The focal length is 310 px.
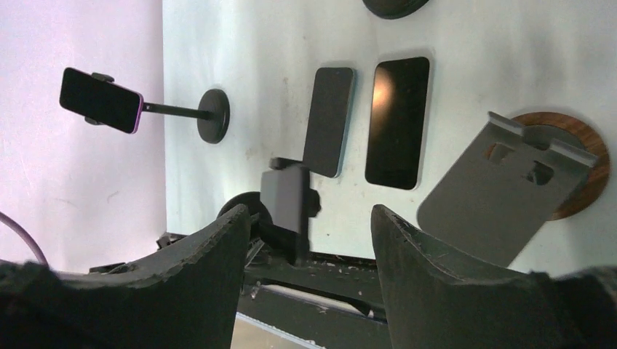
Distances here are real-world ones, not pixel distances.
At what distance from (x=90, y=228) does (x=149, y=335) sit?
85.8cm

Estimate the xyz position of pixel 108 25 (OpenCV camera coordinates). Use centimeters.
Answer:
(-52.9, -38.8, 80.5)

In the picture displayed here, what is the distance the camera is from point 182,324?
0.243ft

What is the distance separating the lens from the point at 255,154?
55.5 centimetres

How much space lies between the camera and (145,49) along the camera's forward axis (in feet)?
2.85

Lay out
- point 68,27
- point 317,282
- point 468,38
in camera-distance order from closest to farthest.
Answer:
point 468,38 → point 317,282 → point 68,27

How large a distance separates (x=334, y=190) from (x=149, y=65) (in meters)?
0.74

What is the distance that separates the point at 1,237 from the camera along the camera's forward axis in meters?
0.64

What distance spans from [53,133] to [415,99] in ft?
2.61

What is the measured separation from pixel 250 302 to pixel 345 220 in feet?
0.87

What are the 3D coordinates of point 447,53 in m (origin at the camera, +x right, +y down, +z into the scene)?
(0.142, -0.126, 0.323)

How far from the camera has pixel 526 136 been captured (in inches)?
8.49

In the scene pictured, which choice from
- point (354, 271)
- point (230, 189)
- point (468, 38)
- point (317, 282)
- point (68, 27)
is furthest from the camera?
point (68, 27)

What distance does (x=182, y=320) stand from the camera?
74mm

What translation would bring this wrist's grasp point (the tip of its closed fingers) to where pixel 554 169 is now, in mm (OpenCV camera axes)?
(159, -22, 52)

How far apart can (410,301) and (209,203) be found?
630 mm

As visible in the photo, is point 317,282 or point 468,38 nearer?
point 468,38

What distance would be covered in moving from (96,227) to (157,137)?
0.28 m

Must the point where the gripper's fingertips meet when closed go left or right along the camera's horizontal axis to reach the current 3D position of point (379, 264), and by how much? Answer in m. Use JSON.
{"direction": "right", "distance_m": 0.029}

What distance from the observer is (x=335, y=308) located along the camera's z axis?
423 millimetres

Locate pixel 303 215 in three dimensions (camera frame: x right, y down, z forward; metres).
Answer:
(-0.005, 0.029, 0.224)

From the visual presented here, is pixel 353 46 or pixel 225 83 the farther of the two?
pixel 225 83

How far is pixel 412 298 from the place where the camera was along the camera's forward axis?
3.44 inches

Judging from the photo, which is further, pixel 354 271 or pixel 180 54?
pixel 180 54

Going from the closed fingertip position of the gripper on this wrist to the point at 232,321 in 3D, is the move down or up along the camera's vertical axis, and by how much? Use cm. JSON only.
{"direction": "down", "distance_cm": 3.8}

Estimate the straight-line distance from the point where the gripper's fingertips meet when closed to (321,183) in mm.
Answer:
296

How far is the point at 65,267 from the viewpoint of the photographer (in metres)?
0.71
